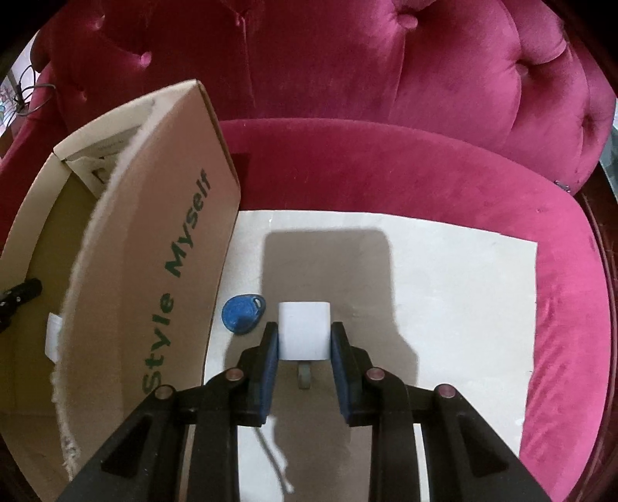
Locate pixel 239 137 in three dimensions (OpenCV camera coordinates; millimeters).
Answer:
(-76, -152, 242)

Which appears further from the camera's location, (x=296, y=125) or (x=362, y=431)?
(x=296, y=125)

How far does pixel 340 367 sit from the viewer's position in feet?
0.288

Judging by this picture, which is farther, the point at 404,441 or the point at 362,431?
the point at 362,431

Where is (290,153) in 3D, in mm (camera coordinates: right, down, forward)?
(-14, -115, 219)

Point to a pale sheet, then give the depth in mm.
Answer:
(443, 290), 149 mm

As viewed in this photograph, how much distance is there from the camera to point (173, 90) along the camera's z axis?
95 mm

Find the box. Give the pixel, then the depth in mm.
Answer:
(154, 251), 93 mm

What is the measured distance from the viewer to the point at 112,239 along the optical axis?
0.221 ft

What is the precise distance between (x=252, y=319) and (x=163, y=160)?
0.111 meters

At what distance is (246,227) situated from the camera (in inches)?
7.28

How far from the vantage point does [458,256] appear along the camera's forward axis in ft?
0.507

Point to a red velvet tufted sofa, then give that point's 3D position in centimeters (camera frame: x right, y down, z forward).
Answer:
(386,162), at (8.1, -10.2, 20.6)

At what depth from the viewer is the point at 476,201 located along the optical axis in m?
0.181

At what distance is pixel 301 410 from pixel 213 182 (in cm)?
15.7

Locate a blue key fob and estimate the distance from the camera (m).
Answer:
(243, 314), 0.156 m

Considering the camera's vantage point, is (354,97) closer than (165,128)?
No

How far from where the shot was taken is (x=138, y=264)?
82 millimetres

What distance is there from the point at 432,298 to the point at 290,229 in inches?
4.57

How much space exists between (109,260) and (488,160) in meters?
0.360

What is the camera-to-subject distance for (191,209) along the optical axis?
0.391 feet

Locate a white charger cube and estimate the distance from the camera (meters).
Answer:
(304, 328), 0.110 meters
